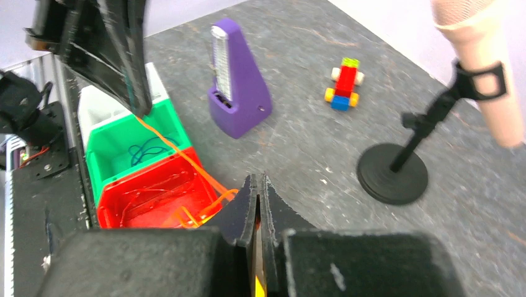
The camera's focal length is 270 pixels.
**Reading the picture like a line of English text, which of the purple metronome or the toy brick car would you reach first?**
the purple metronome

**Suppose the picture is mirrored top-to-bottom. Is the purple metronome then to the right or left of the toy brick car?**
left

